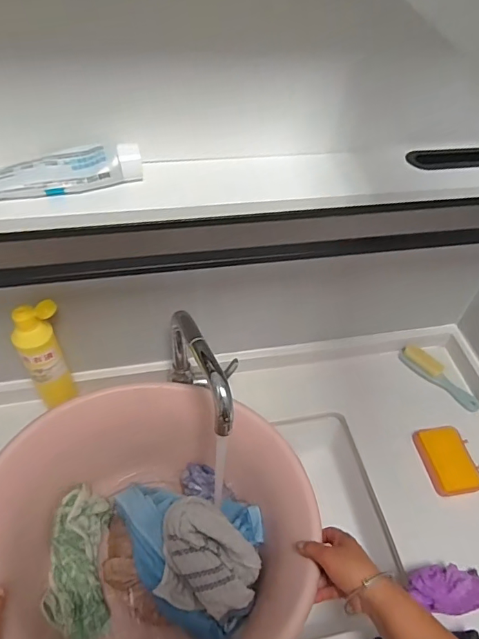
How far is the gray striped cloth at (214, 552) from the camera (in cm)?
62.9
